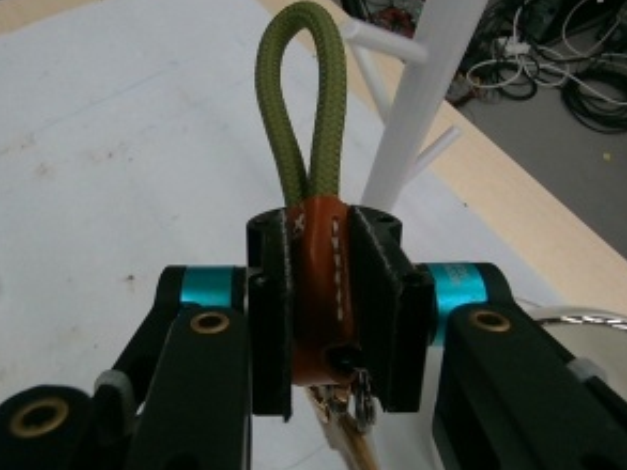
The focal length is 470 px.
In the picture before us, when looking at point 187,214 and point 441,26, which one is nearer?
point 441,26

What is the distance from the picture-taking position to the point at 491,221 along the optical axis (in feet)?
1.291

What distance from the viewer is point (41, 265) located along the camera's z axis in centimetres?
32.0

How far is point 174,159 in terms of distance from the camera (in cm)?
37.3

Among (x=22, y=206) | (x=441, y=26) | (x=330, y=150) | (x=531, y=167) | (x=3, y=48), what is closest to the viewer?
(x=330, y=150)

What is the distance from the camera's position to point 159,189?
1.178 feet

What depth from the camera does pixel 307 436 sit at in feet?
0.940

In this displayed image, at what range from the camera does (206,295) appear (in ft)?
0.272

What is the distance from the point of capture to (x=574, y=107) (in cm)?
130.9

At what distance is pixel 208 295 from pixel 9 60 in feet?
1.503

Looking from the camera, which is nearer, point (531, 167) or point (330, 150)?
point (330, 150)

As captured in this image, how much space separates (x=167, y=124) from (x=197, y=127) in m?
0.026

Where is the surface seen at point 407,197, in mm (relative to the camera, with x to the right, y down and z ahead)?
(73, -30, 375)

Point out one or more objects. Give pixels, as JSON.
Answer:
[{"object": "green-loop keychain", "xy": [307, 135]}]

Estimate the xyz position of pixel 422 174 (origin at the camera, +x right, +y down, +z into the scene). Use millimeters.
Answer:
(88, -50, 388)

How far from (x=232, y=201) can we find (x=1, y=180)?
188 millimetres

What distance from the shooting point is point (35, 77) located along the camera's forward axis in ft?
1.324

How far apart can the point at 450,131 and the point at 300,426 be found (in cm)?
19.8
